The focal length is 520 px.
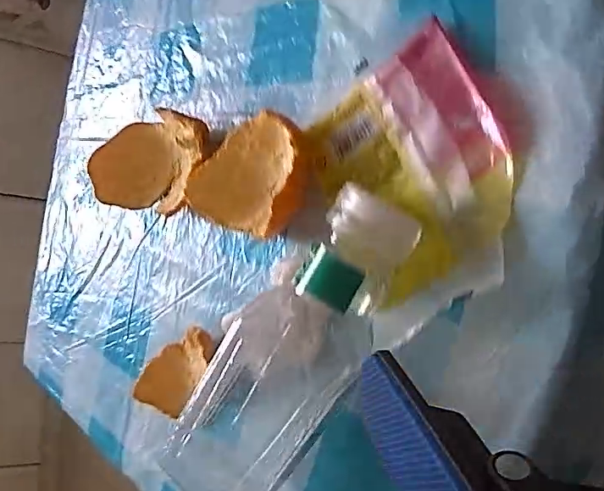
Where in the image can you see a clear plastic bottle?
(267,395)

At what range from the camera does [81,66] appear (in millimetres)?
508

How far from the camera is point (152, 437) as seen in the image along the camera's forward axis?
384 mm

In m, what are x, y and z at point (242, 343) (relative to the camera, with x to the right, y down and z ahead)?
(-0.028, 0.047, 0.251)

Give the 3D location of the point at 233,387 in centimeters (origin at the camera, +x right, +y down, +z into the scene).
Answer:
(-3.2, 7.1, 25.6)

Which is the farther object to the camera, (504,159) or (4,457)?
(4,457)

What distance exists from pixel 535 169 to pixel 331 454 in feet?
0.595

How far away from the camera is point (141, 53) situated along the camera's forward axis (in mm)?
436

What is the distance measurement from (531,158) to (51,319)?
0.485 m

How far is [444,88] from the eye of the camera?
245 mm

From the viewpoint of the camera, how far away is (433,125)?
24.9 cm

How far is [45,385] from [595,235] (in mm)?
526

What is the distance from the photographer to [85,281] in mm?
468

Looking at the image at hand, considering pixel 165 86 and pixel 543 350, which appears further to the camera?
pixel 165 86

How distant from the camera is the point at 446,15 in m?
0.249

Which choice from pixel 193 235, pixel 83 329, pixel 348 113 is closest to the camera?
pixel 348 113

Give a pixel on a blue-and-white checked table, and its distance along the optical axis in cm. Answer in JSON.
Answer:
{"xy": [589, 22], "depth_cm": 20.2}

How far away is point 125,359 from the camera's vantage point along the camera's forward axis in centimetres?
41.5

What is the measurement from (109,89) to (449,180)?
0.357 m
